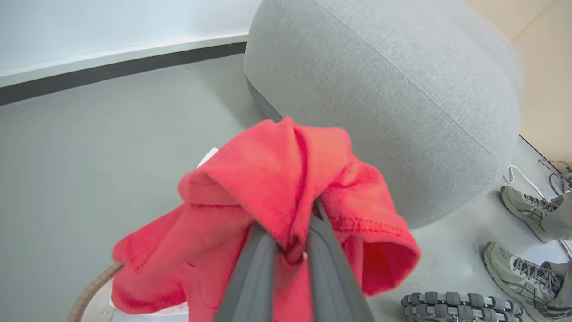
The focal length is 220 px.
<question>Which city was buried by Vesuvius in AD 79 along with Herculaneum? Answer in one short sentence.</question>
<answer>Pompeii was buried along with Herculaneum.</answer>
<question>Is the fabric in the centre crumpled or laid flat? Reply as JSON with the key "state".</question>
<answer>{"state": "crumpled"}</answer>
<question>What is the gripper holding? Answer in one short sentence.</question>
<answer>It is holding a red cloth.</answer>
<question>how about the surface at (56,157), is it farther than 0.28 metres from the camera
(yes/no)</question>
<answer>Yes.</answer>
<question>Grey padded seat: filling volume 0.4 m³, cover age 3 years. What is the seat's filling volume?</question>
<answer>0.4 m³</answer>
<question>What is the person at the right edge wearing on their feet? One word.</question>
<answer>Shoes</answer>
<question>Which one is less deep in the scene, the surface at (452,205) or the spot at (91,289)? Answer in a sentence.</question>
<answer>Of the spot at (91,289) and the surface at (452,205), the one nearer the lens is the spot at (91,289).</answer>
